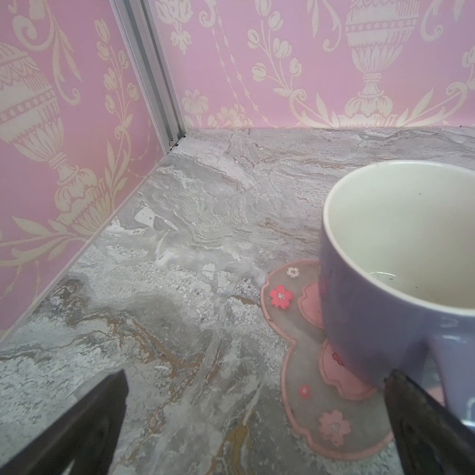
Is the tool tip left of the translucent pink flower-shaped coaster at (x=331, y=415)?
Yes.

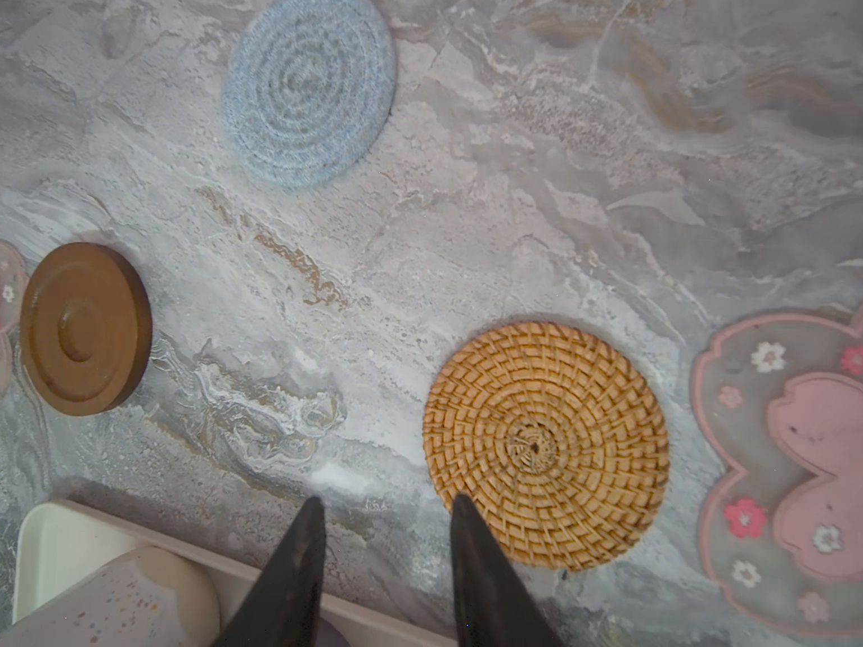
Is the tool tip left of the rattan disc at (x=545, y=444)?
Yes.

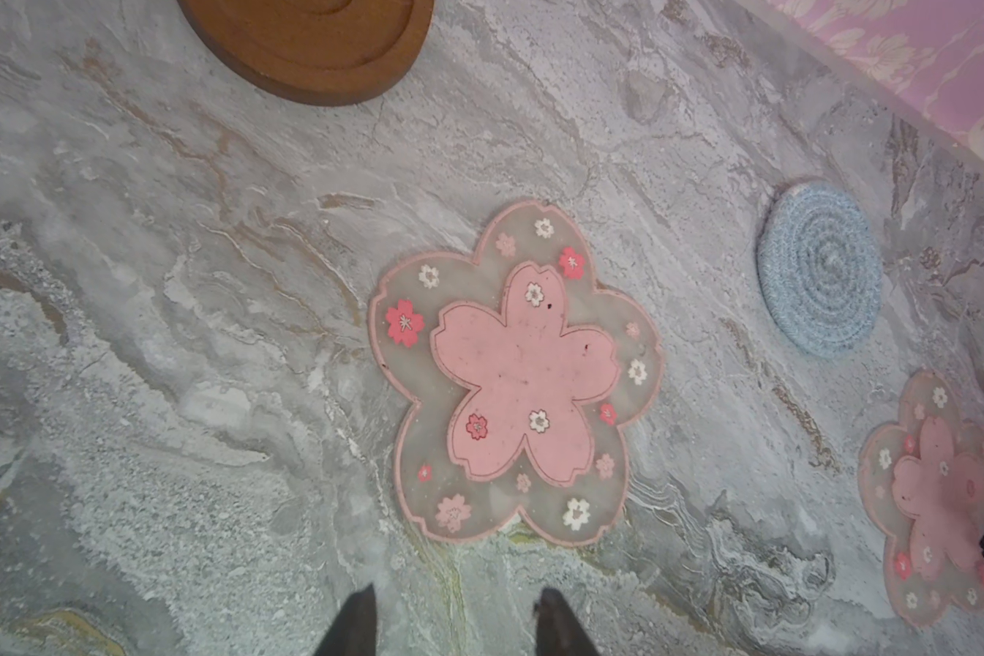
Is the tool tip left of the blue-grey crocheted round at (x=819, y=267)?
Yes.

